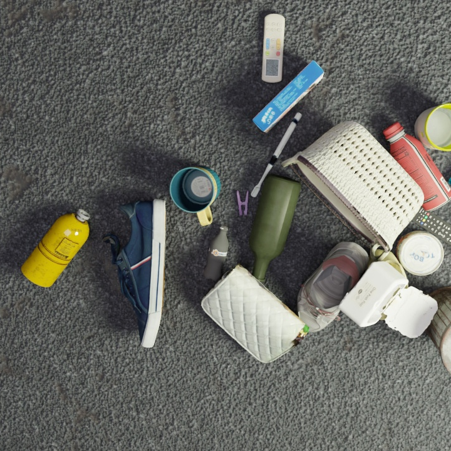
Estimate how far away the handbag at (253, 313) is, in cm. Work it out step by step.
Edge pixels: (217, 281), (291, 349)
Physical size across the view ~ 19.5 cm
Size in the image = sqrt((291 - 217)**2 + (349 - 281)**2) = 100 px
Focal length ~ 570 px
Distance = focal length * physical size / size in the image = 570 * 19.5 / 100 = 111.2 cm
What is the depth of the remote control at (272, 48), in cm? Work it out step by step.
Edge pixels: (275, 13), (271, 82)
Physical size across the view ~ 13.2 cm
Size in the image = sqrt((275 - 271)**2 + (82 - 13)**2) = 69 px
Distance = focal length * physical size / size in the image = 570 * 13.2 / 69 = 109.0 cm
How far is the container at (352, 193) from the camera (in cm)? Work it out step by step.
Edge pixels: (316, 139), (407, 226)
Physical size across the view ~ 22.8 cm
Size in the image = sqrt((407 - 316)**2 + (226 - 139)**2) = 126 px
Distance = focal length * physical size / size in the image = 570 * 22.8 / 126 = 103.1 cm
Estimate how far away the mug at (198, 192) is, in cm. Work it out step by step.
Edge pixels: (202, 167), (202, 226)
Physical size across the view ~ 11.3 cm
Size in the image = 226 - 167 = 59 px
Distance = focal length * physical size / size in the image = 570 * 11.3 / 59 = 109.2 cm
